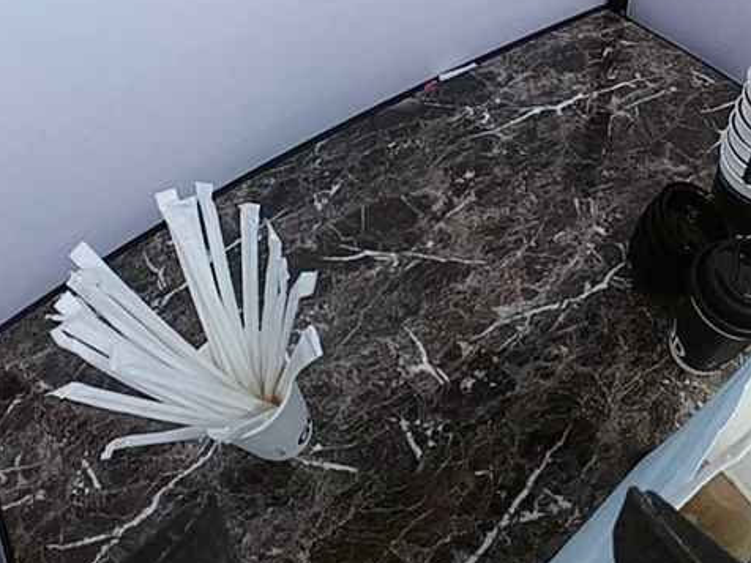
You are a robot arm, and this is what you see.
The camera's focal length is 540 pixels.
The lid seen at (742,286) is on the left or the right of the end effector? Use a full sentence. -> For alignment with the lid seen at (742,286), the direction of travel is right.
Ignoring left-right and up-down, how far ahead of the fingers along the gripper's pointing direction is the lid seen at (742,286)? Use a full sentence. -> The approach depth from the fingertips to the lid seen at (742,286) is about 25.8 cm.
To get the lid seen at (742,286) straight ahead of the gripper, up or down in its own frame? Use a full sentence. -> To aim directly at the lid seen at (742,286), the end effector must shift, in its own frame, down.
